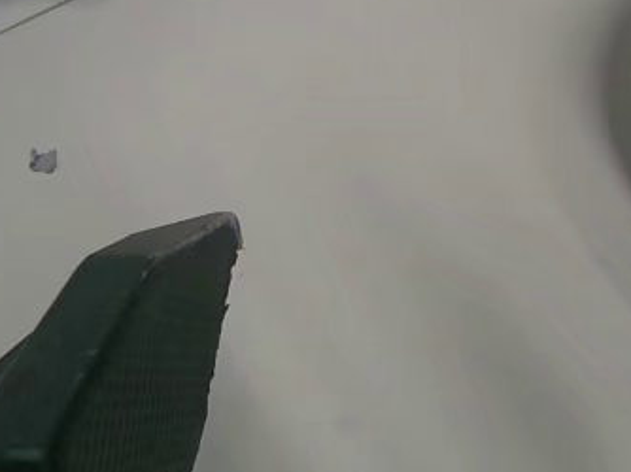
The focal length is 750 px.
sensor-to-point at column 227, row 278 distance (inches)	3.9
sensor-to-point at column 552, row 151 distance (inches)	7.3
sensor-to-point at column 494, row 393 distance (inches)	6.4
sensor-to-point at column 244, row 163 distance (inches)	7.9
